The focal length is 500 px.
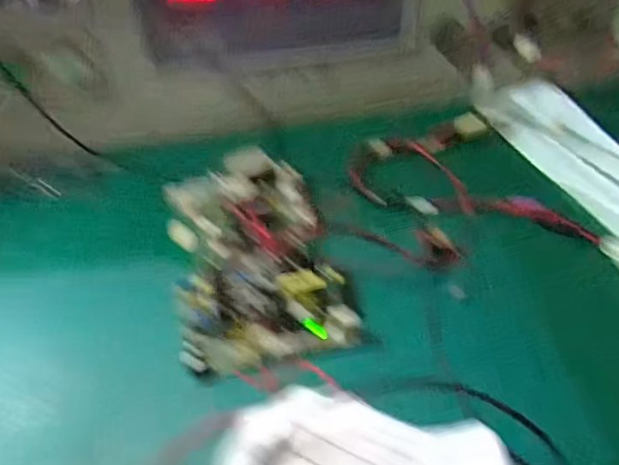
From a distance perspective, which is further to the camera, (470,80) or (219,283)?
(470,80)

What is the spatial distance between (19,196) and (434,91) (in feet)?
1.409

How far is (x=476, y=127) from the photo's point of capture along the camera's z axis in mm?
496

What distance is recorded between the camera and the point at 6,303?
435mm

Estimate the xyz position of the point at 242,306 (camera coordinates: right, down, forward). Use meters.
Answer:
(-0.050, 0.055, 0.374)

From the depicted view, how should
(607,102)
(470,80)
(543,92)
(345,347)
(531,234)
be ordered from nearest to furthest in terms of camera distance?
(345,347) < (531,234) < (470,80) < (543,92) < (607,102)

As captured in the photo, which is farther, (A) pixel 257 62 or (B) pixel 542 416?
(A) pixel 257 62

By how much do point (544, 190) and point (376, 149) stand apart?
0.173 metres

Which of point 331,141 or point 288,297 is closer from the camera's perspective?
point 288,297

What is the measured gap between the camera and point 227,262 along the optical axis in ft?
1.359

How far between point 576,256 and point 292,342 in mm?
260

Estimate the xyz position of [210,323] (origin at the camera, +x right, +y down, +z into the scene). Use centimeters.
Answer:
(-7.2, 6.6, 36.7)

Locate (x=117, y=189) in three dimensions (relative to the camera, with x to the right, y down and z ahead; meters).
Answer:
(-0.189, -0.043, 0.494)

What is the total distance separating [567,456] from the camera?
45.8 cm

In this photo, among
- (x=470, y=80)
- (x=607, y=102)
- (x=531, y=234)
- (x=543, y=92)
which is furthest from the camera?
(x=607, y=102)

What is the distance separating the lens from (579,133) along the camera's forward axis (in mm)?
526

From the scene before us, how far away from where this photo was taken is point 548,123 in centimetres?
56.0

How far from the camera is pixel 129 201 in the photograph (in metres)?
0.492

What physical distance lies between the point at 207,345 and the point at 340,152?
0.316m

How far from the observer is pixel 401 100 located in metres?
0.554

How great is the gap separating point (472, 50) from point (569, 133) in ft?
0.477

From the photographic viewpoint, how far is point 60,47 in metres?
0.469

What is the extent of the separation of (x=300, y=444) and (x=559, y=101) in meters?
0.494
